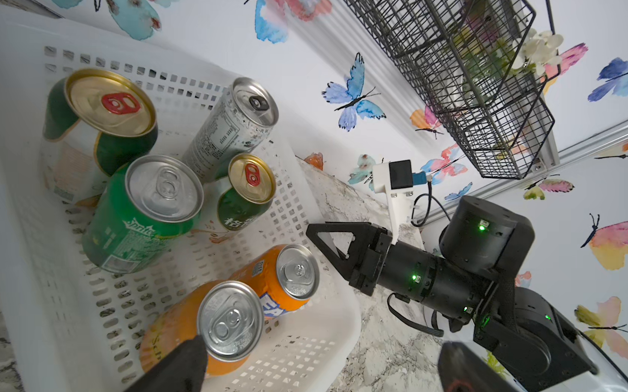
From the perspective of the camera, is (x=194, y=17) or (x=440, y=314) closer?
(x=440, y=314)

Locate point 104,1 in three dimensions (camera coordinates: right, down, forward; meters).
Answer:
(-0.250, -0.217, 0.323)

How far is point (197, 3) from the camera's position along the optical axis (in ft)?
1.106

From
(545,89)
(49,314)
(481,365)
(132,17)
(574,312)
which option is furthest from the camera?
(574,312)

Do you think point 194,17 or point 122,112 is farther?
point 194,17

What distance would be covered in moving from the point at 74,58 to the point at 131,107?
0.085 metres

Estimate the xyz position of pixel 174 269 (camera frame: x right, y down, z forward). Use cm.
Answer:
(-15.5, 7.8, 28.5)

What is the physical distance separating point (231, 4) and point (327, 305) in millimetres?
390

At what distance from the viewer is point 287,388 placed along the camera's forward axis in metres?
0.251

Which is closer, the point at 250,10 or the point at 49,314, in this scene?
the point at 49,314

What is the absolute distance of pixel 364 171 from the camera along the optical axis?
0.627 meters

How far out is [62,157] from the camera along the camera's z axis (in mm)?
197

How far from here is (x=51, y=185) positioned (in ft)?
0.729

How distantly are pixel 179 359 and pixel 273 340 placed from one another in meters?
0.265

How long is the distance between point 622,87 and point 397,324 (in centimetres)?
65.8

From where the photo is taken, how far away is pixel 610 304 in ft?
1.730

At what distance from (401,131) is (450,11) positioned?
0.223 m

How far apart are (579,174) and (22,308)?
0.971 meters

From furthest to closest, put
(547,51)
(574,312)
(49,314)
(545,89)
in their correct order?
1. (574,312)
2. (545,89)
3. (547,51)
4. (49,314)

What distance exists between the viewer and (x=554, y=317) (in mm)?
219

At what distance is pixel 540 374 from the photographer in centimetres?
19.4

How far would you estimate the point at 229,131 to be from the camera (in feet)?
0.852

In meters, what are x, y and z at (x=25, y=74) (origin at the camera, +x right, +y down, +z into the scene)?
(-0.230, -0.091, 0.215)
